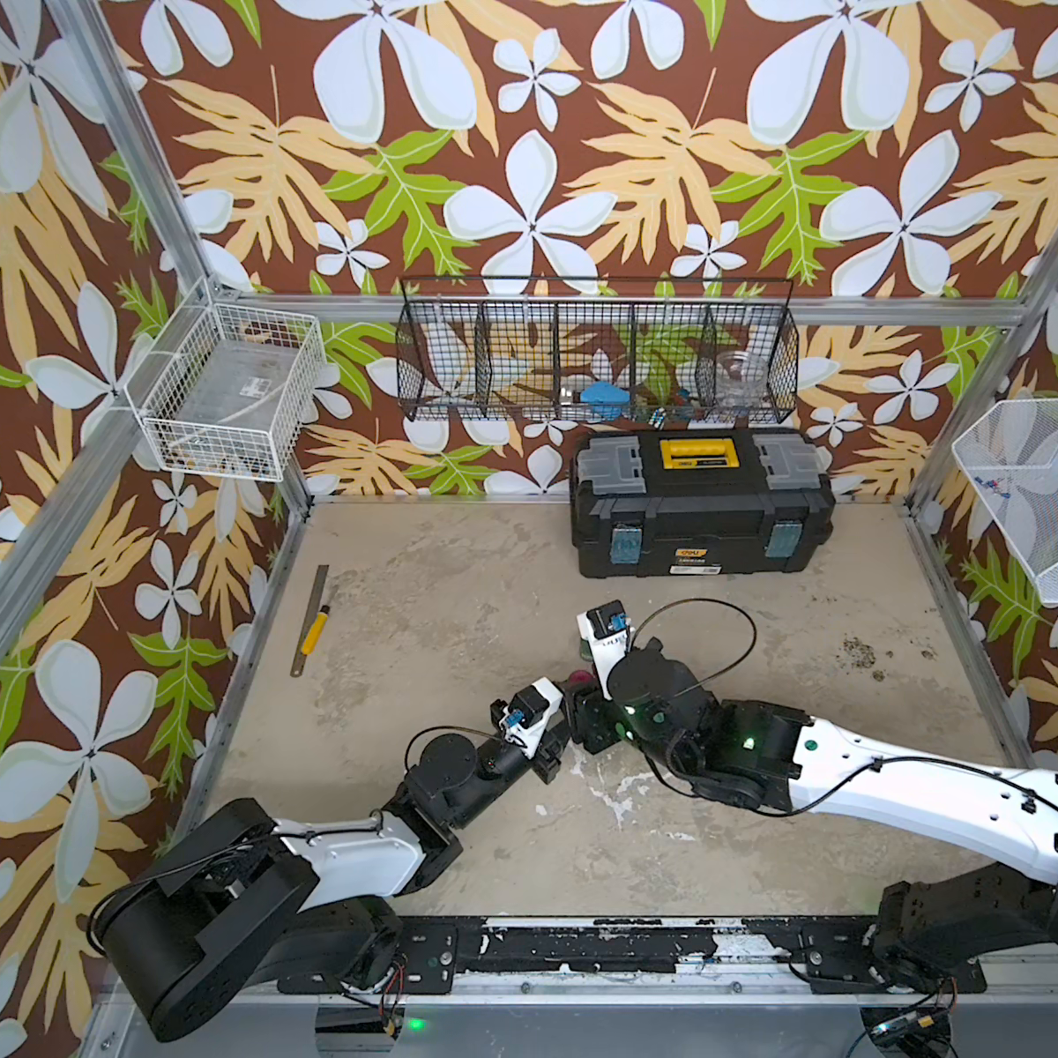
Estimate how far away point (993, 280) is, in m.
0.93
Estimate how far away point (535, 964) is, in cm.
76.0
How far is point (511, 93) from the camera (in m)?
0.76
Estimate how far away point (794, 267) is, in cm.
91.9
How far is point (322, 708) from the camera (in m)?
0.96
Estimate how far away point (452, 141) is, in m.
0.80
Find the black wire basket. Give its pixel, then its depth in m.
(561, 350), 0.988 m
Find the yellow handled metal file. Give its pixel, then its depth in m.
(319, 615), 1.056 m
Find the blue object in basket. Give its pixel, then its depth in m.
(609, 400), 0.959 m
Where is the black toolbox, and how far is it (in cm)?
(644, 502), 98.6 cm
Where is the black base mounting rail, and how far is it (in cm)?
(836, 955), 76.1 cm
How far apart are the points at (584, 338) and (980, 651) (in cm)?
83.3
